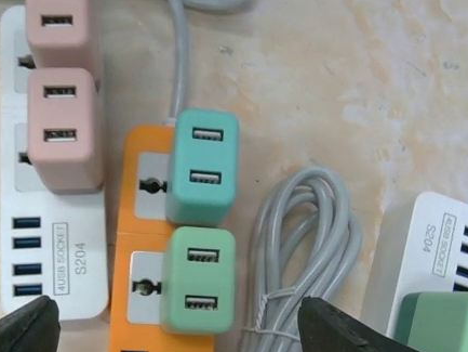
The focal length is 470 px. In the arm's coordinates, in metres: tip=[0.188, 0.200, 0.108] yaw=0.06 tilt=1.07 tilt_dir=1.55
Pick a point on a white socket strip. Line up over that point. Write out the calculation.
White socket strip: pixel (53, 224)
Going straight down, the gripper lands at: (172, 312)
Gap right in the image ~ -0.052 m
Gap up in the image ~ 0.042 m
Image right, in the arm's axes = (cos(yaw), sin(yaw)) = (cos(0.06), sin(0.06)) = (0.998, 0.060)
Image up, in the arm's axes = (-sin(yaw), cos(yaw)) = (-0.060, 0.998)
Move = gap right * image right + gap up * image up = -0.052 * (0.998, 0.060) + 0.042 * (-0.060, 0.998) = (-0.054, 0.039) m
Goal = tip + move = (0.188, 0.200) + (-0.054, 0.039) = (0.134, 0.239) m
Length of the move = sqrt((-0.054)**2 + 0.039**2) = 0.067 m
Lined up already (within 0.02 m)? 0.067 >= 0.02, so no
